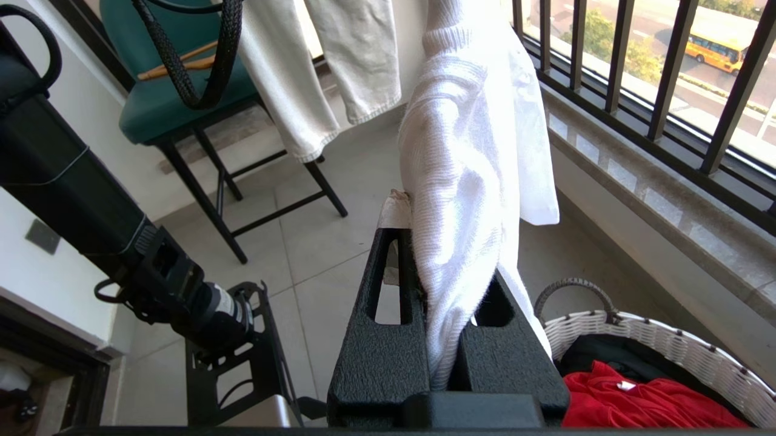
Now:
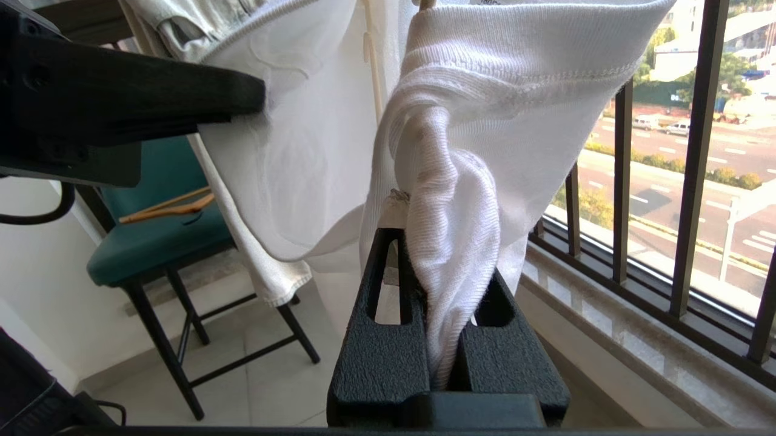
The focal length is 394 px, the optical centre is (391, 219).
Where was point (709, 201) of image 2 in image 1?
out of view
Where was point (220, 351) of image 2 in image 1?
[254, 206]
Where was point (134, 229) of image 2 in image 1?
[155, 87]
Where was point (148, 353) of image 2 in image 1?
[190, 207]
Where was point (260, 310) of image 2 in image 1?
[287, 168]
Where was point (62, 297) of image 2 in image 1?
[100, 156]
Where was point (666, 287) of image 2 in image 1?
[702, 145]
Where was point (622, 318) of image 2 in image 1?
[649, 175]
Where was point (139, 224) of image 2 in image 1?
[159, 81]
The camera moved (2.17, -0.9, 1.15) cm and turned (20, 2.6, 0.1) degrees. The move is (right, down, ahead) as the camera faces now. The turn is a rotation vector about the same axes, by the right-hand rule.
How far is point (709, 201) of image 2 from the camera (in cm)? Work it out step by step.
Same point in image 1: out of view, so can't triangulate
Depth by eye ≈ 68.5 cm
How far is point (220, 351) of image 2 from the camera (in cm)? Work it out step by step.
Same point in image 1: (254, 206)
Lens distortion: small
Without the rotation = (254, 206) rotated by (-20, -2.6, -0.1) degrees = (226, 349)
Parallax in x = 226 - 220 = 6 px, too small to triangulate
Depth by eye ≈ 156.6 cm
